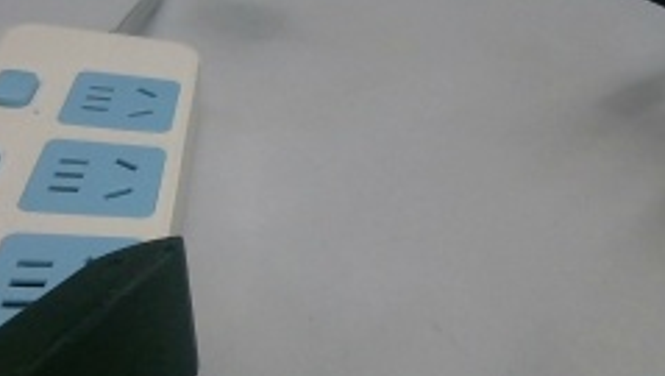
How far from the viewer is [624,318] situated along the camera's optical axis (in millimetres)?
217

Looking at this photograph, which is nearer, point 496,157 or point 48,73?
point 48,73

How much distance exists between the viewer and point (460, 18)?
412 millimetres

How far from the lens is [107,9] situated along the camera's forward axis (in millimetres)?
333

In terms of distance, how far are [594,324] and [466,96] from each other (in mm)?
158

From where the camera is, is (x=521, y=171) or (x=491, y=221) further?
(x=521, y=171)

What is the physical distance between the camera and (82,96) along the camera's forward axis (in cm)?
22.2

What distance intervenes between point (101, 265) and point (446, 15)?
36.6cm

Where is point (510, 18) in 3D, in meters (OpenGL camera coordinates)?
(0.130, 0.124, -0.430)

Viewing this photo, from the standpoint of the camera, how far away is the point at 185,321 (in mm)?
90

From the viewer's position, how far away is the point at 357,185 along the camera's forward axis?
25.5 cm

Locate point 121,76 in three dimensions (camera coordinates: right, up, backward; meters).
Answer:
(-0.075, 0.040, -0.236)

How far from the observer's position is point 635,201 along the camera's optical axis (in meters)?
0.28

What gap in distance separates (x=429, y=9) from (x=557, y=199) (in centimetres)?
19.5

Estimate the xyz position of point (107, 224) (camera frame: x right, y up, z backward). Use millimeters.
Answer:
(-60, -10, -177)

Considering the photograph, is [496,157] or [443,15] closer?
[496,157]

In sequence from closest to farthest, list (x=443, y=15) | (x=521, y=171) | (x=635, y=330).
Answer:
(x=635, y=330), (x=521, y=171), (x=443, y=15)

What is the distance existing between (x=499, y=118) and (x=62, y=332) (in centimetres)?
27.9

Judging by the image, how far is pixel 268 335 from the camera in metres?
0.19

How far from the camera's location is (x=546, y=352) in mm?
199

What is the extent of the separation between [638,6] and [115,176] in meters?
0.48

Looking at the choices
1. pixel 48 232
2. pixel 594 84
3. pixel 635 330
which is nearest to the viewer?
pixel 48 232
